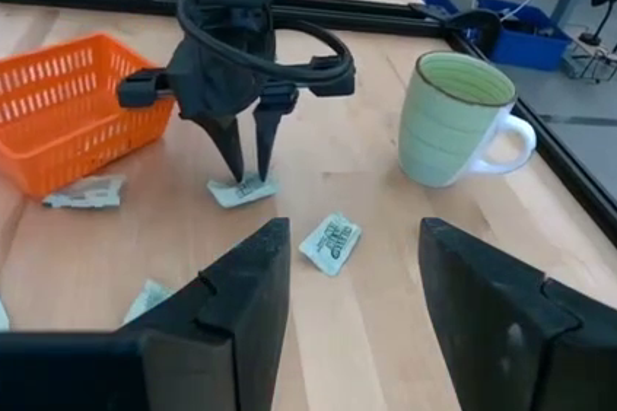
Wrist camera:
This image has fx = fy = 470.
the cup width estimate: 97 mm
